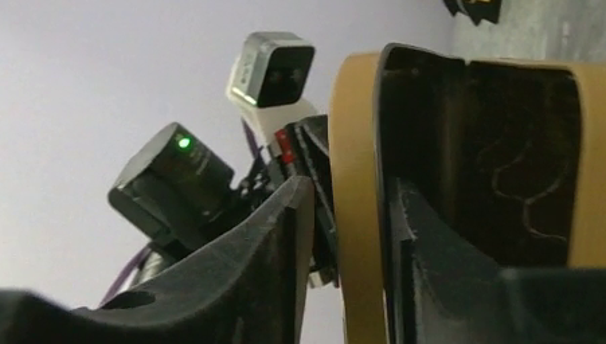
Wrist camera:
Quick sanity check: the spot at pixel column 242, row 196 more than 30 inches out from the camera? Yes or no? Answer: No
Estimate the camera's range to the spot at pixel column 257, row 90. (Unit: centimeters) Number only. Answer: 35.8
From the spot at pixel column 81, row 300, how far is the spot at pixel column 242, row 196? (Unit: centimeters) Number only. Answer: 70.9
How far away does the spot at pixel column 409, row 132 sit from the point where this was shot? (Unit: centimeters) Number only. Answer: 14.4
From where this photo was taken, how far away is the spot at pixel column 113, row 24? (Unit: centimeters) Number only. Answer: 86.7
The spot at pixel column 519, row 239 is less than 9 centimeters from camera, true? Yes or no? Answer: No
